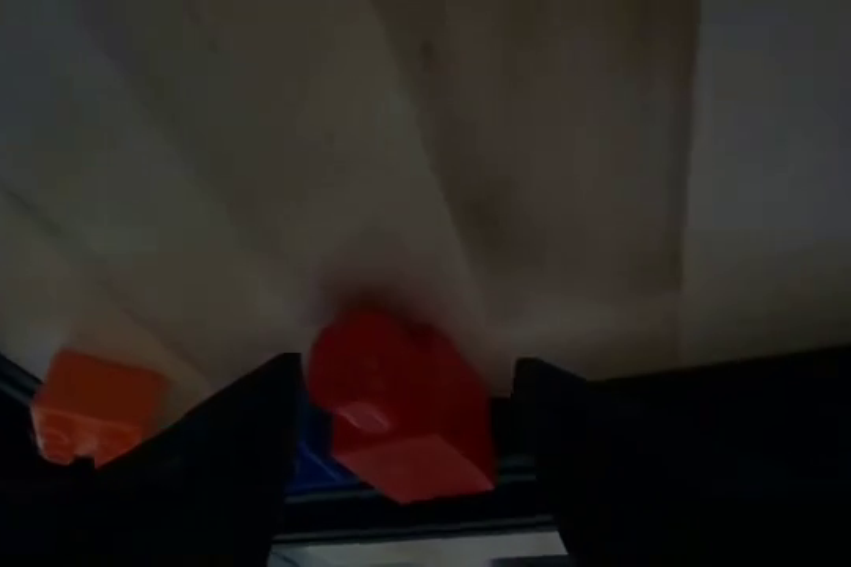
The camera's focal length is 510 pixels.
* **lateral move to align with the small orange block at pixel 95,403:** left by 9.1 cm
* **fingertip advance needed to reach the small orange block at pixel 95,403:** 3.5 cm
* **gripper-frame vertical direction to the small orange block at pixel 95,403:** down
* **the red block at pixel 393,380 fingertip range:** 0.9 cm
